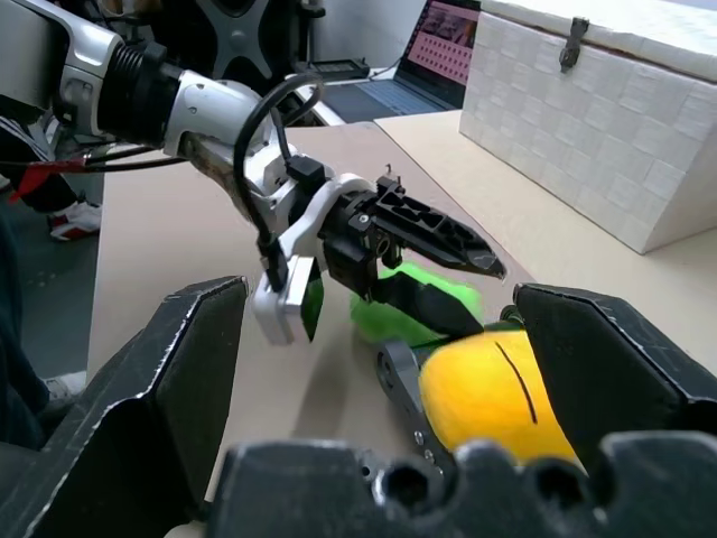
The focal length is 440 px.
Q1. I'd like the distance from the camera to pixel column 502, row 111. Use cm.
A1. About 56.2 centimetres

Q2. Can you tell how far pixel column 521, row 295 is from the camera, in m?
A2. About 0.103 metres

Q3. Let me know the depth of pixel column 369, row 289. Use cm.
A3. About 29.3 centimetres

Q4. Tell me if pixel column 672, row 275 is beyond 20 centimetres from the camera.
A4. Yes

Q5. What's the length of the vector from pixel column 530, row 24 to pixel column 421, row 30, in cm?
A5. About 60.7 centimetres

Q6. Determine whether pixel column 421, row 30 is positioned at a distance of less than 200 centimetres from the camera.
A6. Yes

